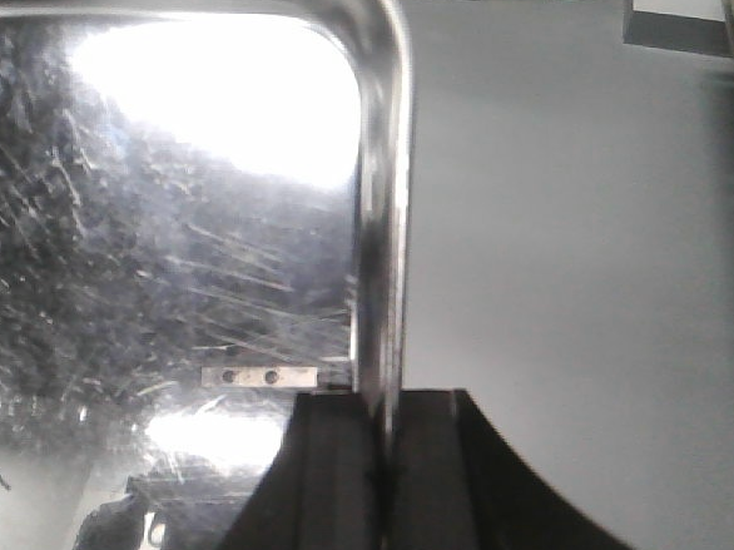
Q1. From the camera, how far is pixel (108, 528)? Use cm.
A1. 17.5 centimeters

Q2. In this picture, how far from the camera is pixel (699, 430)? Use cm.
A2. 102.1 centimeters

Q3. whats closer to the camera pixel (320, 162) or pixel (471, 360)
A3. pixel (320, 162)

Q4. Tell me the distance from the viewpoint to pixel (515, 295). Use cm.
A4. 109.6 centimeters

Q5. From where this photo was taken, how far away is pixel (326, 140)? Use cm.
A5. 16.4 centimeters

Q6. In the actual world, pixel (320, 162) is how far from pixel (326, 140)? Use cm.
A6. 0.6 centimeters

